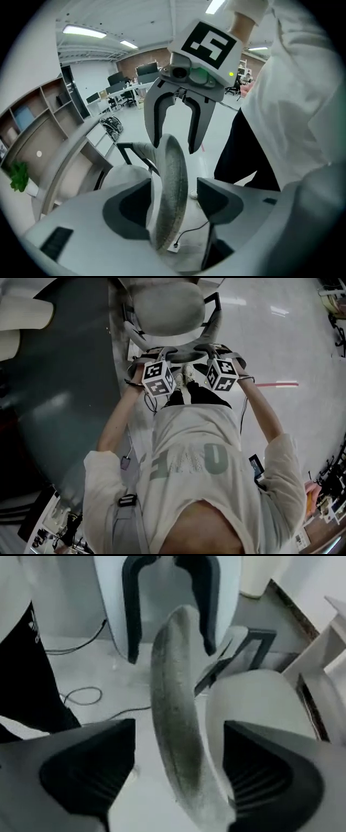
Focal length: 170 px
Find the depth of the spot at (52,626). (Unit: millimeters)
957 mm.
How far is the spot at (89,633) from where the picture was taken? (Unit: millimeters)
973 mm.
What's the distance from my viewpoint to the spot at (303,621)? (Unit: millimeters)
999 mm.
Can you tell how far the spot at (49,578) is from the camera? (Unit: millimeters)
1101 mm.
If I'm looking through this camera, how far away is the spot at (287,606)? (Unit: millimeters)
1113 mm.
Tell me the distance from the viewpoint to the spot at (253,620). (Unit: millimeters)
1039 mm.
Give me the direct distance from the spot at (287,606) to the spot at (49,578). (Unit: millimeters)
2250 mm.
